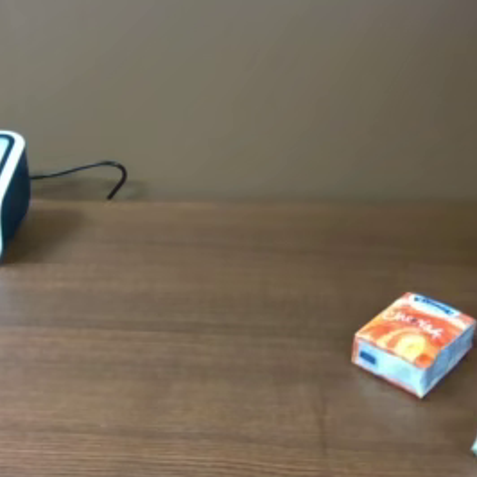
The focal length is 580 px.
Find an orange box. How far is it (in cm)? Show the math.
Location: (413, 341)
Edge pixels: (372, 320), (456, 362)
Span in the image = √((456 - 372)² + (362 - 320)²) = 94 px
Real span ≈ 5.8 cm
Distance = focal length · real span / span in the image = 580 · 5.8 / 94 = 35.8 cm
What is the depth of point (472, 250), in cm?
53.6
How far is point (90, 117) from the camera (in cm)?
61.4
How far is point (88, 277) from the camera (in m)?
0.49
